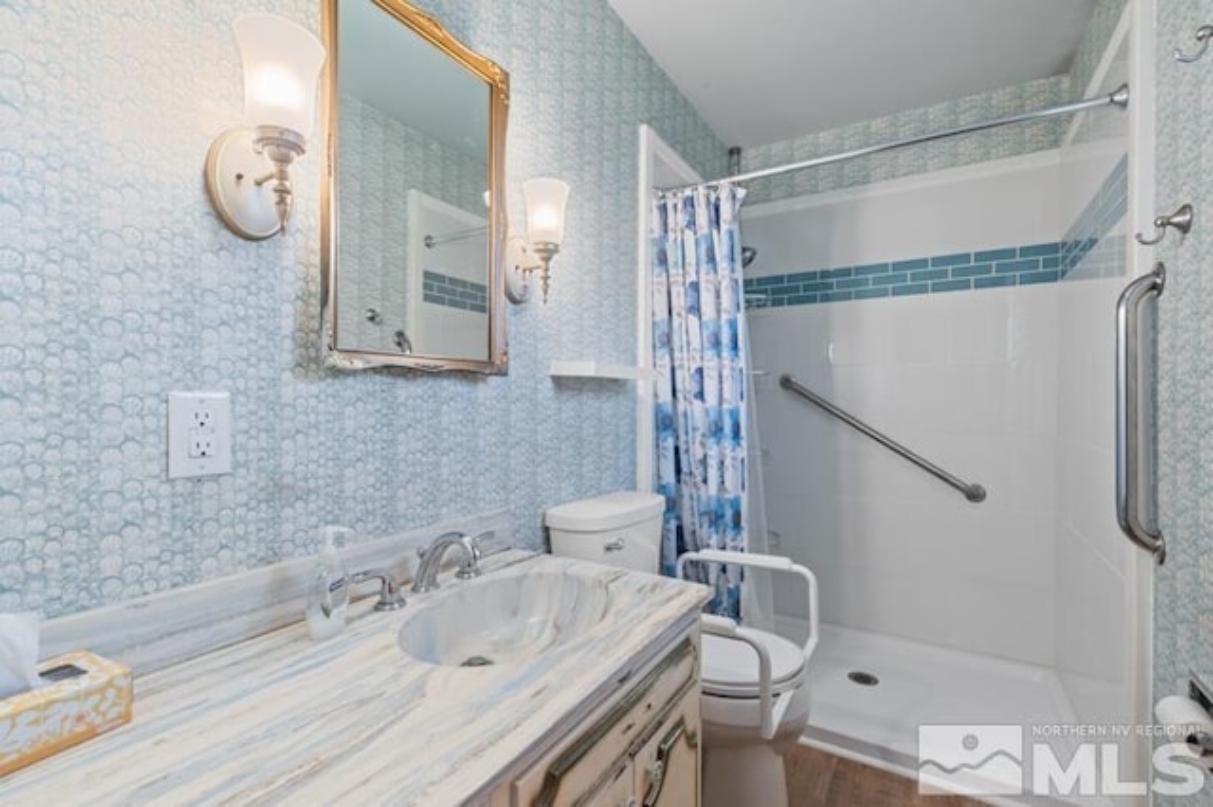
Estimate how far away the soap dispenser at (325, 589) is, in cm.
89.6
